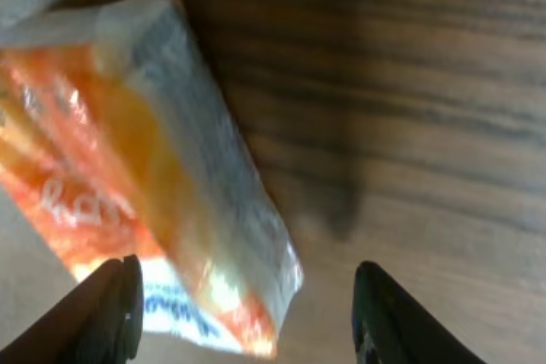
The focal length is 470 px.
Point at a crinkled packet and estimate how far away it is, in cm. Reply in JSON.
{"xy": [82, 104], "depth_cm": 7.4}
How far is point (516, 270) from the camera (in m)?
0.091
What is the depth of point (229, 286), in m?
0.088
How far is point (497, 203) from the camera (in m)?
0.085
